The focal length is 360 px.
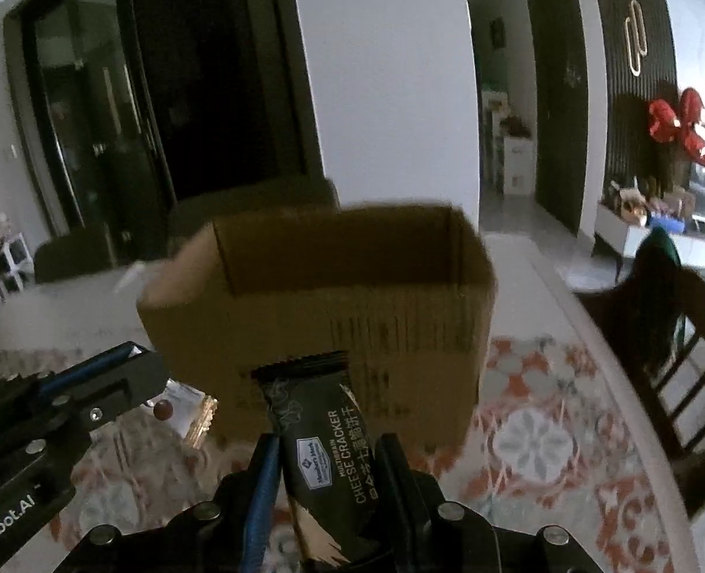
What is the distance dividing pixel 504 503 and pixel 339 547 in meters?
0.192

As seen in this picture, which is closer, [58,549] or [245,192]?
[58,549]

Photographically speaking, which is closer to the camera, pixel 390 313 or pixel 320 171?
pixel 390 313

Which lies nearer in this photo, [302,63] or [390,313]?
[390,313]

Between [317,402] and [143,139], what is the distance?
68.41 inches

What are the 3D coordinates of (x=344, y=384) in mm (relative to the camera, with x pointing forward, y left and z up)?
(118, 3, -33)

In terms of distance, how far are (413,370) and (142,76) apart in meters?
1.703

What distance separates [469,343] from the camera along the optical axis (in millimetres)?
196

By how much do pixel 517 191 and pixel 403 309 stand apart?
11.449 ft

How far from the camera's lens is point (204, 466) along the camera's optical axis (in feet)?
0.851

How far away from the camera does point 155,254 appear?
5.536 ft

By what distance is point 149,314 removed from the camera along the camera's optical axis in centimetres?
21.1

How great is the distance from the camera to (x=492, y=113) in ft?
10.617

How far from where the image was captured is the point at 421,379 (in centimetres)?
21.5

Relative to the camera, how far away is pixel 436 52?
42.00 inches

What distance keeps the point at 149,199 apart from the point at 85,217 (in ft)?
1.562

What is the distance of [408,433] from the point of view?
24.8cm

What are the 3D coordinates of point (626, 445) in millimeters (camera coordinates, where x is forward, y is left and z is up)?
(227, -247, -126)

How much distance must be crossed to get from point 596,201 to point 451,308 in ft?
8.280

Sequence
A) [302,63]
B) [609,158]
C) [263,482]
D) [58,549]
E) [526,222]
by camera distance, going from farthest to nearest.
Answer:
[526,222], [609,158], [302,63], [58,549], [263,482]

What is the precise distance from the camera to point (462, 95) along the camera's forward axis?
3.754 ft

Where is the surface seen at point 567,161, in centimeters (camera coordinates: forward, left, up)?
(239.0, -170.3, 106.2)

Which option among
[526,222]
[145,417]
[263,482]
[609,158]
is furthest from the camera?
[526,222]
